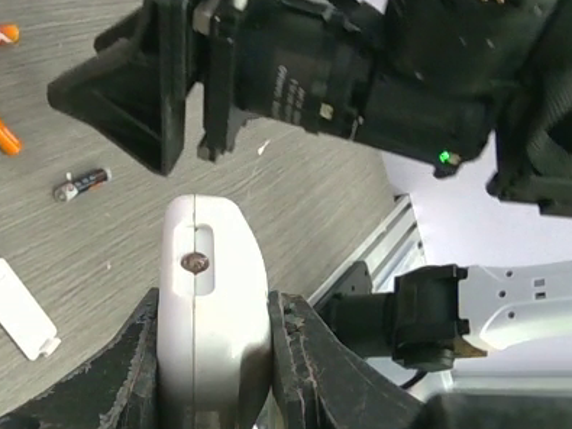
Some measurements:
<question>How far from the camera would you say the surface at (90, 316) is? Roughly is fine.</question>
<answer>About 38 cm.</answer>
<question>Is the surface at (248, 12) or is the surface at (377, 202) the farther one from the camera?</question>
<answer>The surface at (377, 202).</answer>
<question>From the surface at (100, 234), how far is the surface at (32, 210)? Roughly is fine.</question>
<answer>About 5 cm.</answer>
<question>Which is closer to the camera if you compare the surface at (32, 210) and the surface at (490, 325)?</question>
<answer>The surface at (32, 210).</answer>
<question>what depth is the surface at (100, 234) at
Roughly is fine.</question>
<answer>About 39 cm.</answer>
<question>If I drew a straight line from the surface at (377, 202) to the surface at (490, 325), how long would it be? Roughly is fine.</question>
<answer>About 31 cm.</answer>
